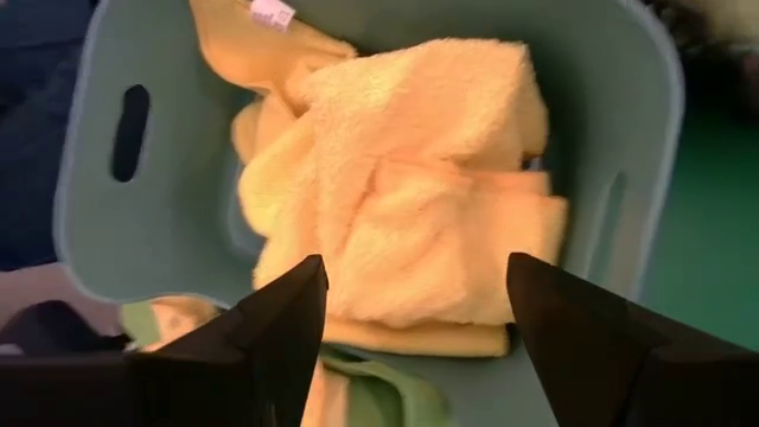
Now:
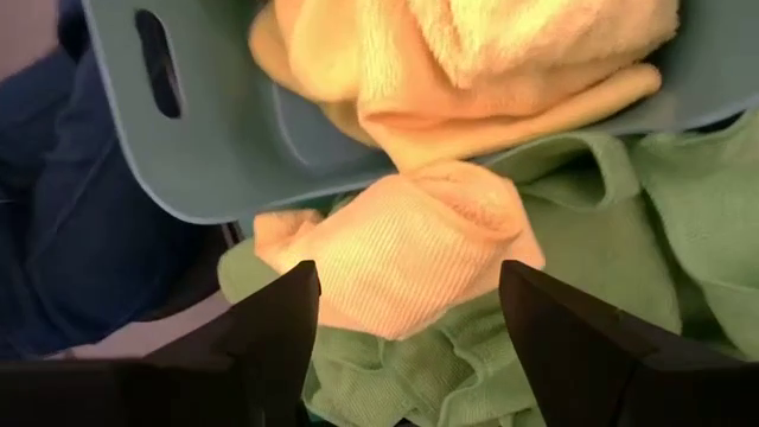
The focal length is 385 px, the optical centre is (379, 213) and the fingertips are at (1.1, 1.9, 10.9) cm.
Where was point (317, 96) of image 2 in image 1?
[249, 221]
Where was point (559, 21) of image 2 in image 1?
[418, 303]
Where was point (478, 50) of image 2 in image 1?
[343, 301]
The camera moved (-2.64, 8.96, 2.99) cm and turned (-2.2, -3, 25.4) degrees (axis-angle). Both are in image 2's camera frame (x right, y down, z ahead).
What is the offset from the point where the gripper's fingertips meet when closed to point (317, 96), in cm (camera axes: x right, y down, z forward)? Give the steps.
Match in image 1: (249, 221)
Lens distortion: small
Corrected for the turn = (249, 221) rotated by (2.2, 3, -25.4) degrees = (283, 256)
Parallax in y = 256 - 96 = 160 px
Pixels from centre = 256 - 213 = 43 px
Depth = (focal length · move down - pixels from centre · move ahead) / parallax = (385 · 8.96 - 43 · 2.99) / 160 = (3449.6 - 128.57) / 160 = 3321.03 / 160 = 20.8 cm
Right of the camera = (x - centre x) · depth / focal length = (317 - 379) · 20.8 / 385 = -3.3 cm
Down from the camera = (y - centre y) · depth / focal length = (96 - 213) · 20.8 / 385 = -6.3 cm
Offset = (right, down, depth) - fingertips = (-3.3, -6.3, 20.8) - (1.1, 1.9, 10.9) = (-4.4, -8.2, 9.9) cm
Between the fingers? no
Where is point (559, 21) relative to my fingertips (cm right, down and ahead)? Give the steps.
Match in image 1: (418, 303)
Lens distortion: small
Corrected for the turn = (418, 303) rotated by (2.2, 3, -25.4) degrees = (469, 259)
Parallax in y = 259 - 21 = 238 px
Pixels from centre = 259 - 213 = 46 px
Depth = (focal length · move down - pixels from centre · move ahead) / parallax = (385 · 8.96 - 46 · 2.99) / 238 = (3449.6 - 137.54) / 238 = 3312.06 / 238 = 13.9 cm
Right of the camera = (x - centre x) · depth / focal length = (559 - 379) · 13.9 / 385 = 6.5 cm
Down from the camera = (y - centre y) · depth / focal length = (21 - 213) · 13.9 / 385 = -6.9 cm
Offset = (right, down, depth) - fingertips = (6.5, -6.9, 13.9) - (1.1, 1.9, 10.9) = (5.4, -8.8, 3.0) cm
Between the fingers? no
